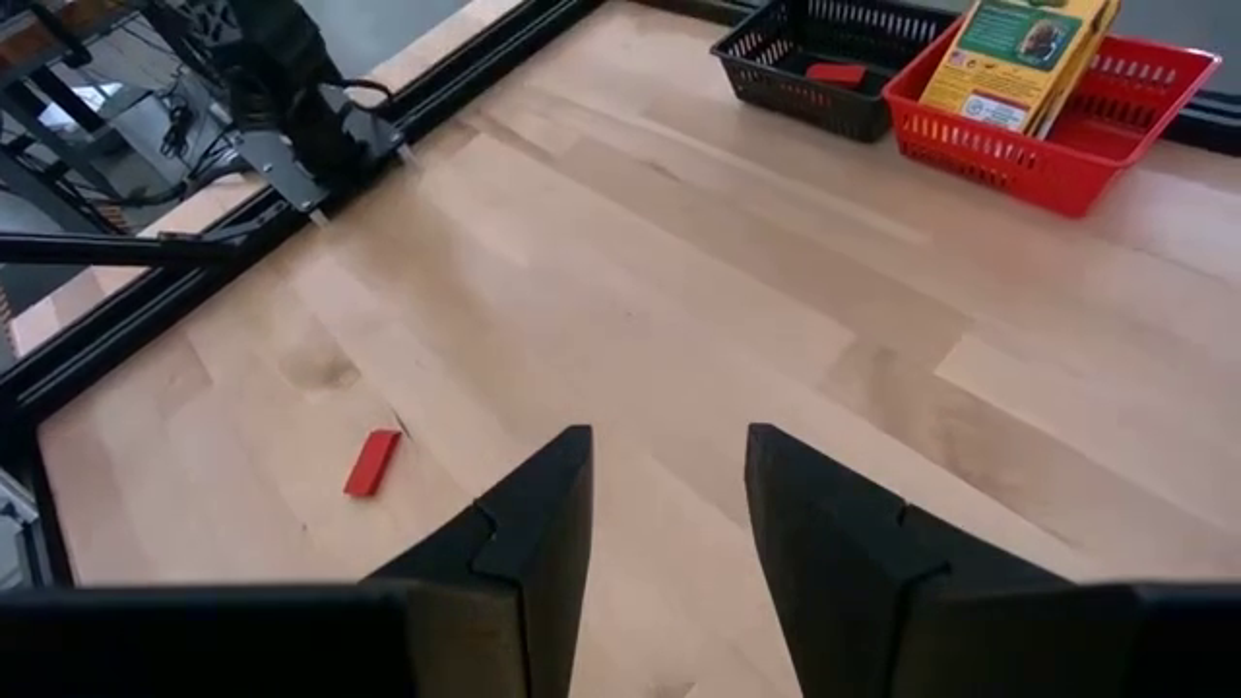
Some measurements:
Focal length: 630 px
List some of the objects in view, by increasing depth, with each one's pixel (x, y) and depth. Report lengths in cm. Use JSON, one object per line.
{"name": "yellow cardboard box", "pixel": [1007, 68], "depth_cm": 40.9}
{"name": "red plastic basket", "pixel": [1129, 94], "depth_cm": 41.1}
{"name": "red rectangular block", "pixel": [365, 477], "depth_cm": 41.5}
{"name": "red rectangular block", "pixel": [834, 74], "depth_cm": 52.9}
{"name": "black plastic basket", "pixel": [764, 59], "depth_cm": 55.6}

